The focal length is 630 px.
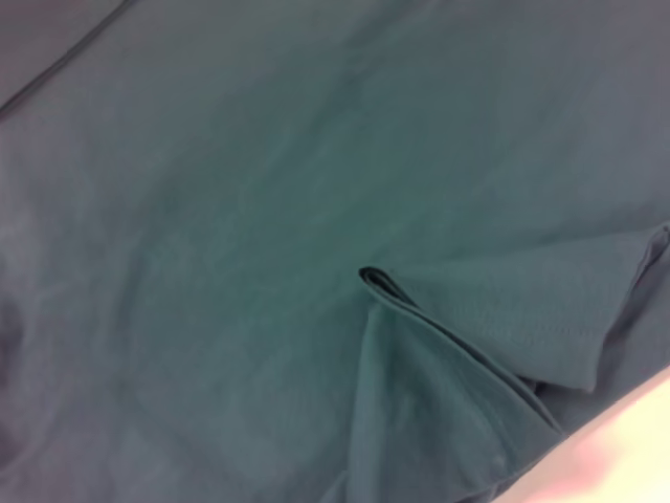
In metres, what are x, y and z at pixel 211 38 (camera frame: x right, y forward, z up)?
(-0.065, 0.319, 0.107)

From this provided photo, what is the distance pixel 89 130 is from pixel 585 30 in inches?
9.65

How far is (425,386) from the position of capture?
25.2cm

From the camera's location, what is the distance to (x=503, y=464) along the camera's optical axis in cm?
23.9

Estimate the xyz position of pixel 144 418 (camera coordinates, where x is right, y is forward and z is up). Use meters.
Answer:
(-0.078, 0.252, -0.065)

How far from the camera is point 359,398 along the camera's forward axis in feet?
0.821

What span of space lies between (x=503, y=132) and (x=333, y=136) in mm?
79

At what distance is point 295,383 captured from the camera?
10.03 inches

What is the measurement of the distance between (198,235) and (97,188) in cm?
5.3

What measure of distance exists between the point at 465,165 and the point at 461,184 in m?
0.011

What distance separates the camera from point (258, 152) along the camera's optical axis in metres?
0.294

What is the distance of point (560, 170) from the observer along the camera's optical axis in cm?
28.8

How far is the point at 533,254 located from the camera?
0.271 metres

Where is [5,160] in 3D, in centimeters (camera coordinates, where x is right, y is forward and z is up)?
(-15.5, 29.5, 4.3)

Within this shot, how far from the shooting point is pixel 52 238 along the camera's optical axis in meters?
0.280

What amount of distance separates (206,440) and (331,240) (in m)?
0.096

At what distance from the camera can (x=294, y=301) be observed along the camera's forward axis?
0.875ft

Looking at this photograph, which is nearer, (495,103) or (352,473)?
(352,473)

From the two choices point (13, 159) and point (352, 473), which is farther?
point (13, 159)

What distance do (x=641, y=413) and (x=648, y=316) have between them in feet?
0.129
